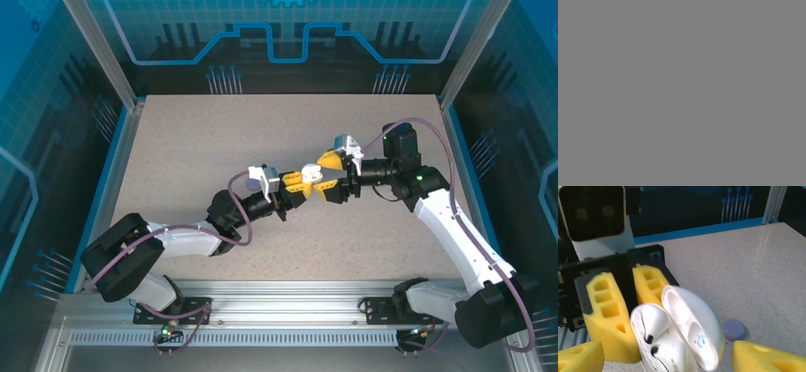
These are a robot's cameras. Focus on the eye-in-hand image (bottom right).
whats the distance gripper tips -> the open case at pixel (671, 368)
Give it in centimetres. A rough figure will do.

1 centimetre

